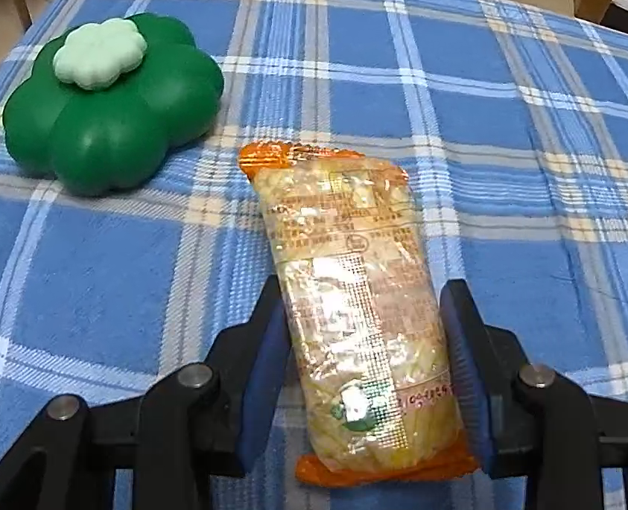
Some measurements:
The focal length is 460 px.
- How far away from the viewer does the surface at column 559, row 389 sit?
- 7.3 centimeters.
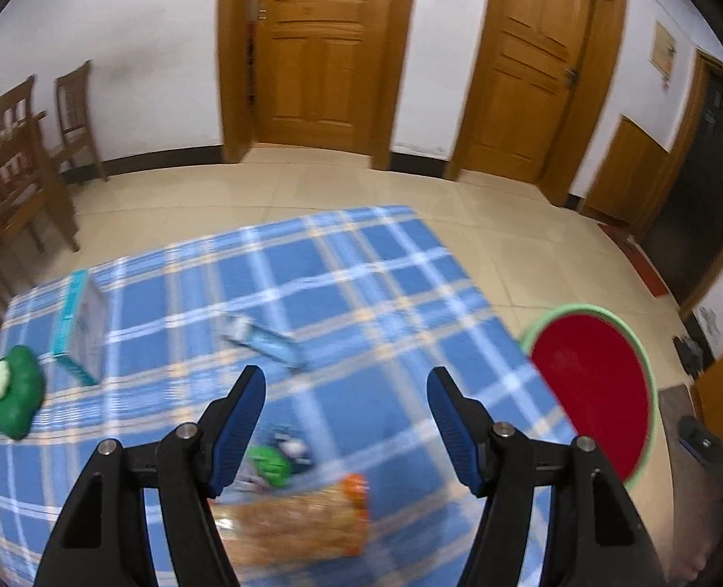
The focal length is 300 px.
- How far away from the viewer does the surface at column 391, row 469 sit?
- 16.5 centimeters.
